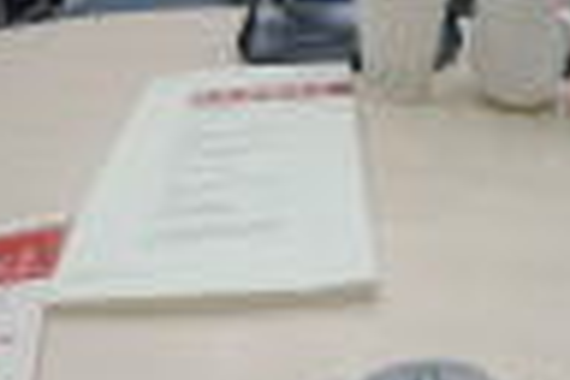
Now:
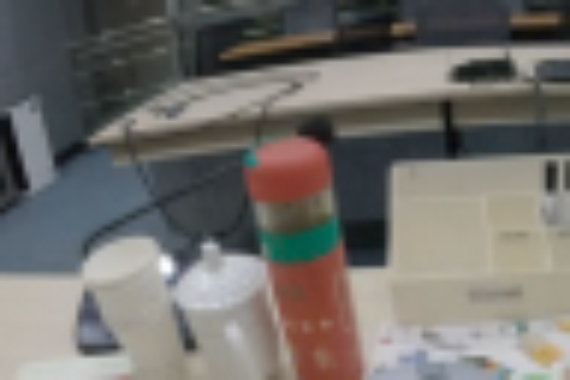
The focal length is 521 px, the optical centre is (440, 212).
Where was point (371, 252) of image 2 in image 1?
hidden
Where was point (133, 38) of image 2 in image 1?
out of view
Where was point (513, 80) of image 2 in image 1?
out of view
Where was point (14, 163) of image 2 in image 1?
out of view
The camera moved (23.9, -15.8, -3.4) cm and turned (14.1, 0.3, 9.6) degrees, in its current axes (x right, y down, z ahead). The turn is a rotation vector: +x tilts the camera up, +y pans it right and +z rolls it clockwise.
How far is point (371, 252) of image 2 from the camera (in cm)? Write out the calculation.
Match in image 1: hidden, so can't triangulate
Estimated depth ≈ 213.0 cm
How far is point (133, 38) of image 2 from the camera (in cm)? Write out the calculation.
Match in image 1: out of view, so can't triangulate
Estimated depth ≈ 429.7 cm
